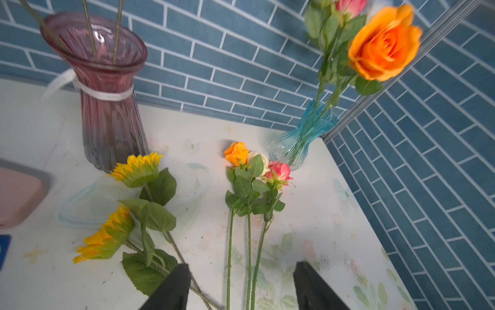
How far must the end effector move forward until its tips are level with the yellow sunflower seen at (136, 172)?
(1) 73 mm
(2) 43 mm
(3) 206 mm
(4) 122 mm
Answer: (3)
How far should you strafe to line up with the big leaf seen at (164, 185)?
(1) 153 mm left
(2) 153 mm right
Answer: (1)
How far is the yellow sunflower seen at (136, 172) laterally from where the fingertips are?
(1) 185 mm right
(2) 185 mm left
Answer: (2)
From the fingertips, how far forward (along the gripper axis) is the big leaf seen at (164, 185)?
(1) 107 mm
(2) 227 mm
Answer: (2)
